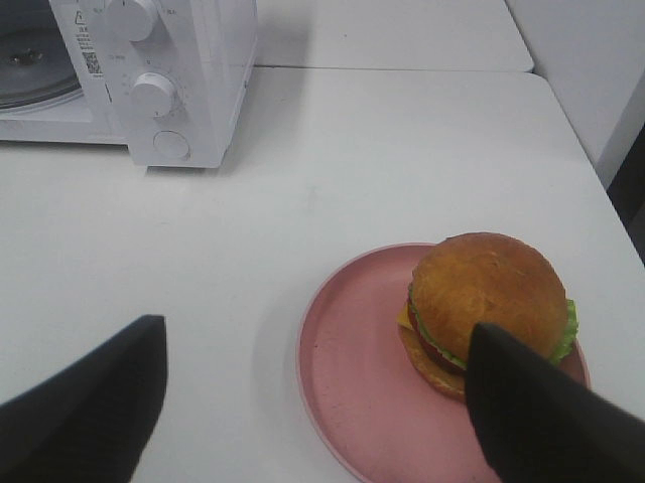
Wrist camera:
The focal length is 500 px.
How far does the round button near <133, 19> sit to either side of the jaws in cm?
Answer:
About 14.3 cm left.
wrist cam says up or down from the tool axis for the round button near <133, 19>?
Answer:
Up, in the image.
how far forward must the claw go to be level with the round button near <133, 19>
Give it in cm.
Answer:
Roughly 33.4 cm.
